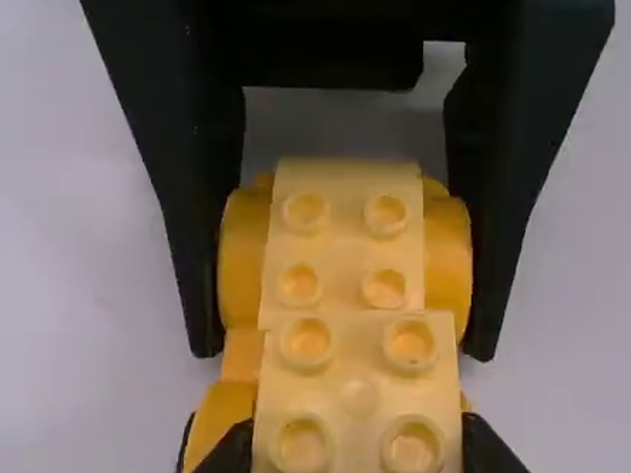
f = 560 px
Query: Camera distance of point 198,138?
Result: Somewhere near 11.1 centimeters.
